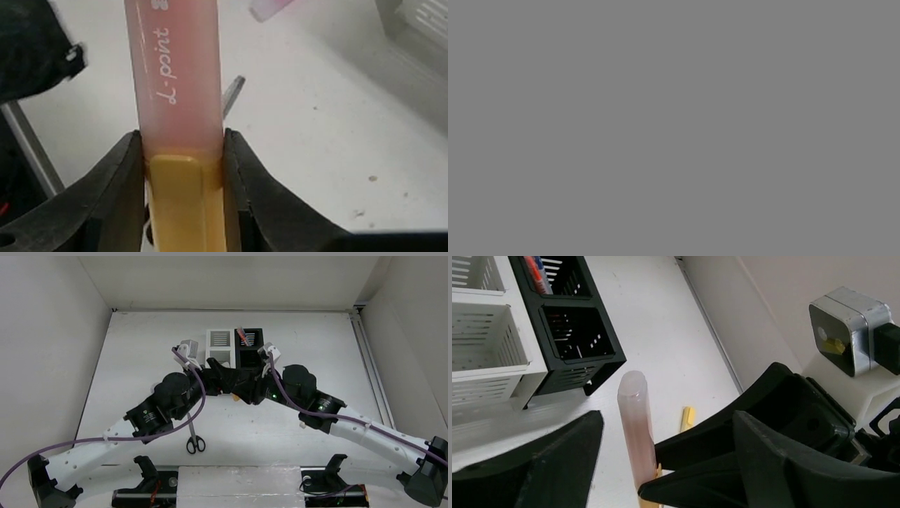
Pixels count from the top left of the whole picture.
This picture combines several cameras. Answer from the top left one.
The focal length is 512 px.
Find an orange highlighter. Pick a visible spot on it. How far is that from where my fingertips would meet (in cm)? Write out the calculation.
Where the fingertips would meet: at (186, 143), depth ≈ 14.9 cm
Orange highlighter: at (173, 62), depth ≈ 12.7 cm
Forward = object depth - fingertip depth = 12.7 - 14.9 = -2.2 cm
Right of the fingertips ≈ -0.2 cm
Down from the fingertips ≈ -2.3 cm
Straight-line distance = sqrt(forward^2 + right^2 + down^2) = sqrt((-2.2)^2 + (-0.2)^2 + (-2.3)^2) = 3.2 cm
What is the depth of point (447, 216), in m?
0.333
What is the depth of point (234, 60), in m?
0.455
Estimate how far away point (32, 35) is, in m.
0.072
